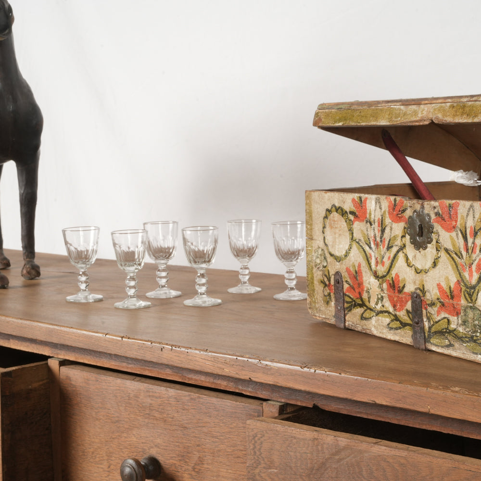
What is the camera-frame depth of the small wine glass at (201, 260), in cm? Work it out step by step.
Edge pixels: (200, 225), (202, 306)
Actual span across the line of sight ≈ 12.0 cm
Apparent span = √((202 − 200)² + (306 − 225)²) = 81 px
Focal length ≈ 1200 px
Distance = focal length × actual span ÷ apparent span = 1200 × 12.0 ÷ 81 = 177.8 cm
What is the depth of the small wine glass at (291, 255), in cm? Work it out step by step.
Edge pixels: (289, 221), (290, 300)
Actual span across the line of sight ≈ 11.9 cm
Apparent span = √((290 − 289)² + (300 − 221)²) = 79 px
Distance = focal length × actual span ÷ apparent span = 1200 × 11.9 ÷ 79 = 180.8 cm
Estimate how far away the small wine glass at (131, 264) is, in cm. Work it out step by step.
Edge pixels: (127, 229), (132, 309)
Actual span across the line of sight ≈ 11.8 cm
Apparent span = √((132 − 127)² + (309 − 229)²) = 80 px
Distance = focal length × actual span ÷ apparent span = 1200 × 11.8 ÷ 80 = 177.0 cm
